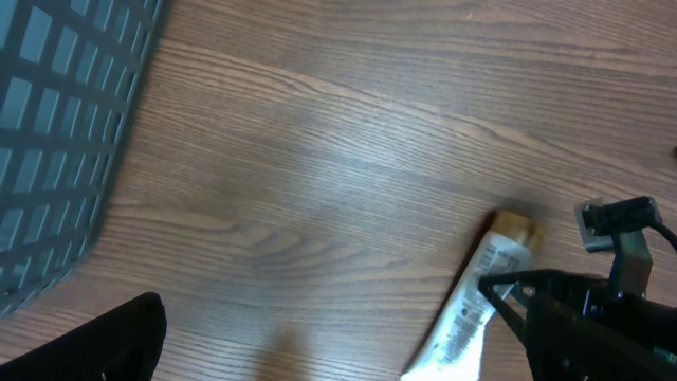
Checking: how far is the tube from my camera right now? (in cm) -> 35.8
Checking: how far is the grey plastic basket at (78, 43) from my camera right now? (in cm) -> 20.2
Is the grey plastic basket positioned to the left or right of the gripper in this frame? -> left
how much left or right till im lined up with the tube
(in cm) -> 11.4 to the right
